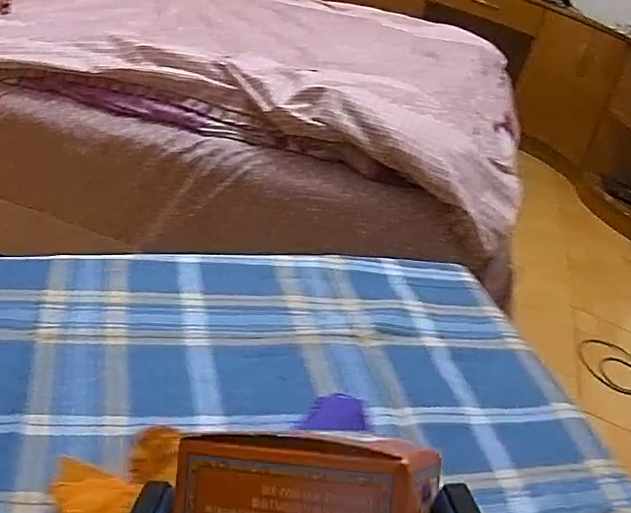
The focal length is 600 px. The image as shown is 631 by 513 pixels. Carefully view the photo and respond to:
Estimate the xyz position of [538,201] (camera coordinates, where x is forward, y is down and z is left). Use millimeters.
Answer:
(2424, -255, -940)

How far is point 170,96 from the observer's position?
37.16 inches

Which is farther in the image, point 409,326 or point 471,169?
point 471,169

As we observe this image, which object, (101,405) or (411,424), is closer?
(101,405)

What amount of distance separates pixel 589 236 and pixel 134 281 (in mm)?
2242

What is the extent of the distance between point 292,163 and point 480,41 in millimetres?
1432

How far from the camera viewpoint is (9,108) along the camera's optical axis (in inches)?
37.93

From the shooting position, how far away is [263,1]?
198.9cm

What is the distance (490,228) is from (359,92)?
280 mm

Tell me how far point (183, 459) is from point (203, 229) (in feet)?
2.75

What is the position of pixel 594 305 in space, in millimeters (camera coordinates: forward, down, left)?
(1748, 132, -881)

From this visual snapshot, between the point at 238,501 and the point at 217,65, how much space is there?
3.057 ft

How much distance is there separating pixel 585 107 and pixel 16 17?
2.50 meters

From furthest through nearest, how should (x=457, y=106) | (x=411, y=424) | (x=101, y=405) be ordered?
(x=457, y=106) > (x=411, y=424) > (x=101, y=405)

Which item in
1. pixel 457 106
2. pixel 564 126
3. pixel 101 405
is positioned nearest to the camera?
pixel 101 405

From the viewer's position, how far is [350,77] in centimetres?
96.4

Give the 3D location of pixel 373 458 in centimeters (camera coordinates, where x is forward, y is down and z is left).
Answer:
(9.4, 3.3, -1.0)

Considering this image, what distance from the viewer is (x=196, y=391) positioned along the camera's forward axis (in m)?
0.30

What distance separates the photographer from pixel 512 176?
0.91m

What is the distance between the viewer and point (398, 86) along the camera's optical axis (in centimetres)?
96.3

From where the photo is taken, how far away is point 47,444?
0.25m

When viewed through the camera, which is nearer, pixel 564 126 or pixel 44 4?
pixel 44 4

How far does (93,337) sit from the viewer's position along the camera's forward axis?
0.32m
